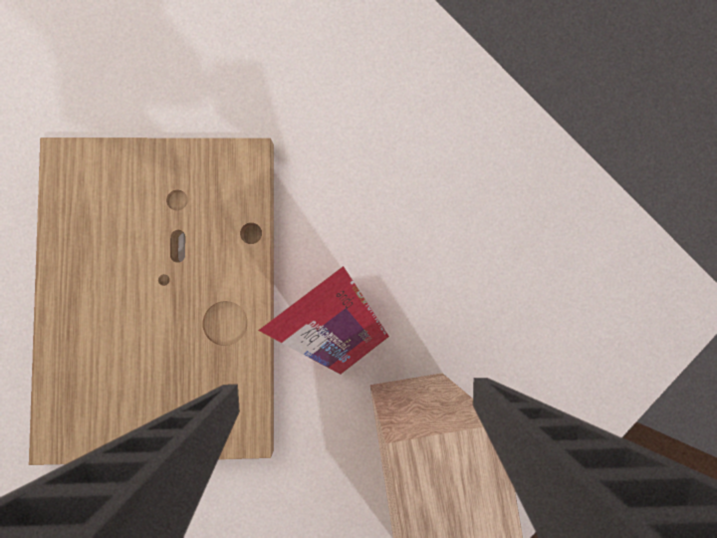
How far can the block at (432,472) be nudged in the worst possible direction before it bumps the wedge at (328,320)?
18 millimetres
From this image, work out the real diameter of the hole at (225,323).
29 millimetres
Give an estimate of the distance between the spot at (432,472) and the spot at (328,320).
80 millimetres
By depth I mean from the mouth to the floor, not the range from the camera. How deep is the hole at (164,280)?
5 millimetres
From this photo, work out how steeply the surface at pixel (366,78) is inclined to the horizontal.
0 deg
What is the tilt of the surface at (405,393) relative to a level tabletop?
90 deg
